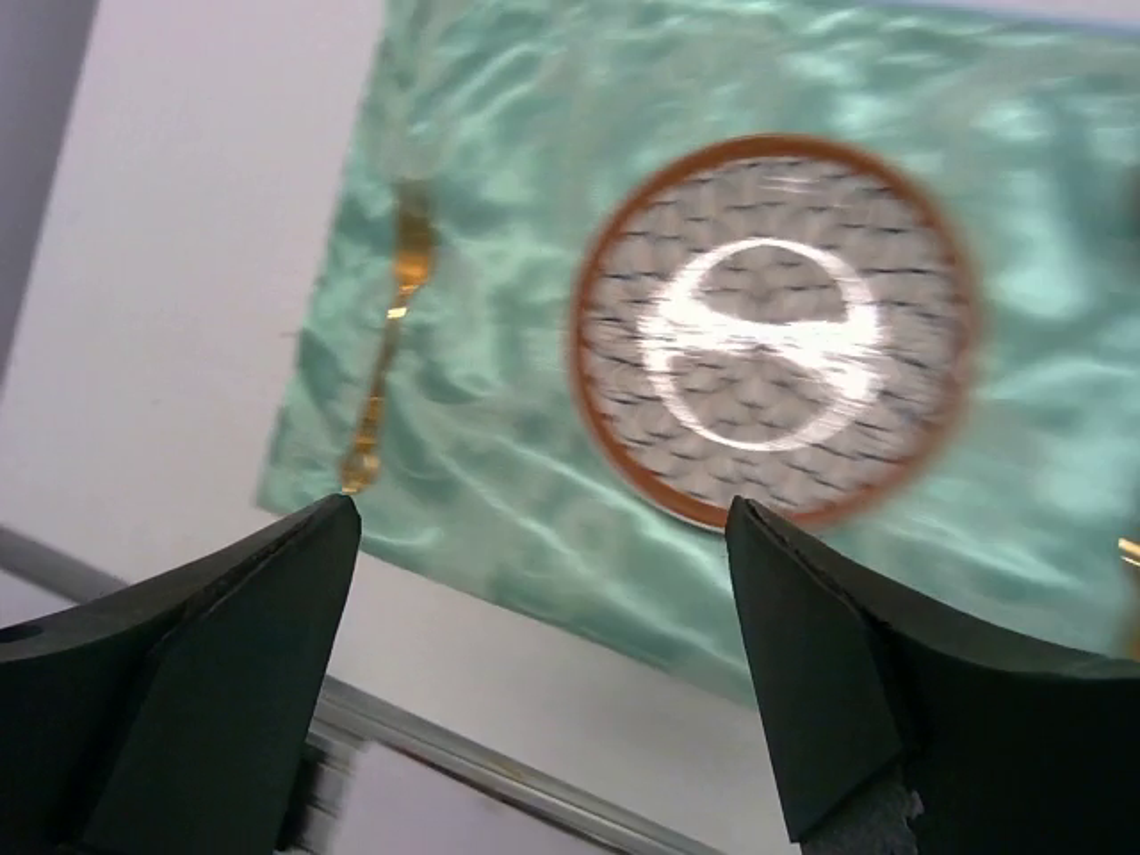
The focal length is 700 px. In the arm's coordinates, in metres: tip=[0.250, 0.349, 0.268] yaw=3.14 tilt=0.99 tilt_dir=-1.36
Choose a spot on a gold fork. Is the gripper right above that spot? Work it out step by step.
Gold fork: pixel (414, 266)
Where the gripper would land: (693, 497)
Error right in the picture ≈ -0.179 m
Error up in the picture ≈ 0.146 m
Picture right, in the arm's axes = (cos(yaw), sin(yaw)) = (cos(3.14), sin(3.14)) = (-1.000, 0.002)
Picture up, in the arm's axes = (-sin(yaw), cos(yaw)) = (-0.002, -1.000)
Move = error right · picture right + error up · picture up = -0.179 · (-1.000, 0.002) + 0.146 · (-0.002, -1.000) = (0.179, -0.146) m
Goal = tip + move = (0.250, 0.349) + (0.179, -0.146) = (0.429, 0.203) m
Length of the move = √(0.179² + (-0.146)²) = 0.231 m
Lined up (within 0.02 m)? 0.231 ≥ 0.02, so no
